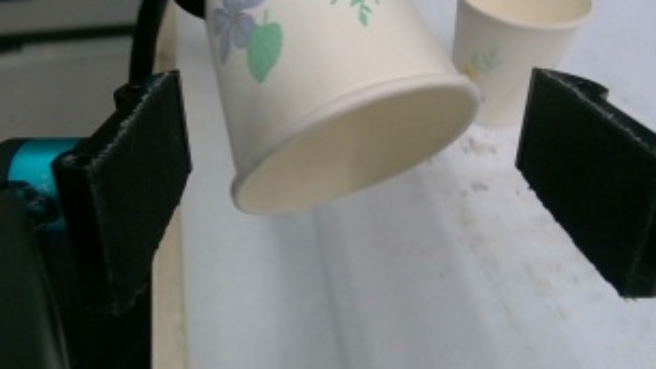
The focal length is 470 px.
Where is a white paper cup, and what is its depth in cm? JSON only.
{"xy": [346, 97], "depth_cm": 9.4}
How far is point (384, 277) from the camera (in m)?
0.222
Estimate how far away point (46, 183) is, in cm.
7.8
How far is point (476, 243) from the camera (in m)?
0.235
